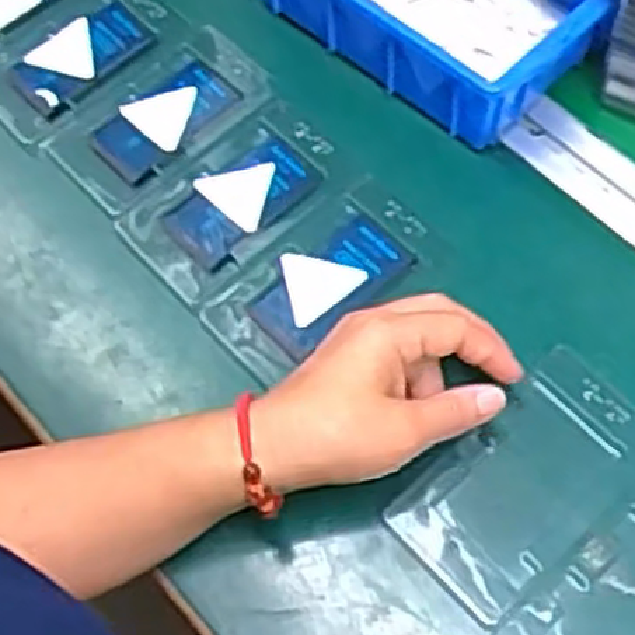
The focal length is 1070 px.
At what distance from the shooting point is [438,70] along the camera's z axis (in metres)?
0.59

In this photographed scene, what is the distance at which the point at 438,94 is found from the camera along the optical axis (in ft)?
1.98

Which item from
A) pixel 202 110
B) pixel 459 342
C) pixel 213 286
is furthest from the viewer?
pixel 202 110

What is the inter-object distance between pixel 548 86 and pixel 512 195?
0.08m

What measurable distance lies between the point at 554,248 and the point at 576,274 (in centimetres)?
2.0

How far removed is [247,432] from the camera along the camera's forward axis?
0.48 m

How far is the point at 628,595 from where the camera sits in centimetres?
49.5

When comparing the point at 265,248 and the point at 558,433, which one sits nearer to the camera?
the point at 558,433

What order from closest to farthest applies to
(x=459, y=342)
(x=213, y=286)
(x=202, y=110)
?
(x=459, y=342)
(x=213, y=286)
(x=202, y=110)

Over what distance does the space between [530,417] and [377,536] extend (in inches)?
3.77

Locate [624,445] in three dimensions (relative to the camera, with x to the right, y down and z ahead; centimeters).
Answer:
(14.9, 6.2, 52.1)

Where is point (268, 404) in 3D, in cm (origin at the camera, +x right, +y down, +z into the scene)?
(-2.2, 3.9, 48.3)

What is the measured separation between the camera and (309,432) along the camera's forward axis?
470 mm

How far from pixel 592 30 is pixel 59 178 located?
12.63 inches

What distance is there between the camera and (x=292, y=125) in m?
0.62

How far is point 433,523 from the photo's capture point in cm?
52.0

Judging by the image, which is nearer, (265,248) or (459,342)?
(459,342)

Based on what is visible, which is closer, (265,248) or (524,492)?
(524,492)

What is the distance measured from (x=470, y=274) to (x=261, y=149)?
5.60 inches

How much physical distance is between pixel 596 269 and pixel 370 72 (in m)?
0.18

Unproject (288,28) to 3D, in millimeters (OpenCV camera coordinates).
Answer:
(-18, -179, 657)

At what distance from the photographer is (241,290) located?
0.57 metres

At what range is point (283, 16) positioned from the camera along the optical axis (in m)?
0.65
